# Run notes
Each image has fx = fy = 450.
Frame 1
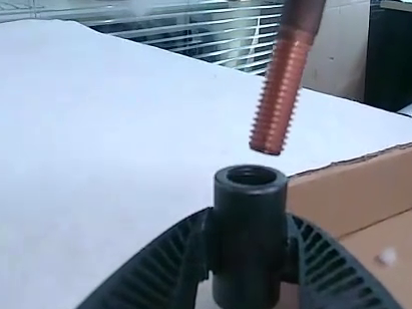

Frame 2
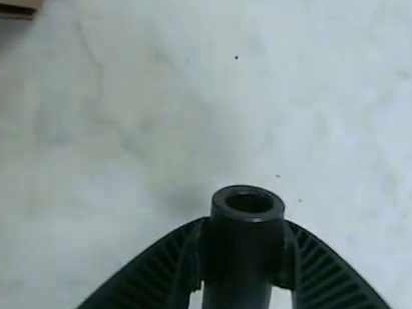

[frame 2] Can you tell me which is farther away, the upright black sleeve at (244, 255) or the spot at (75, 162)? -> the spot at (75, 162)
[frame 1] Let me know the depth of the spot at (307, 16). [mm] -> 99mm
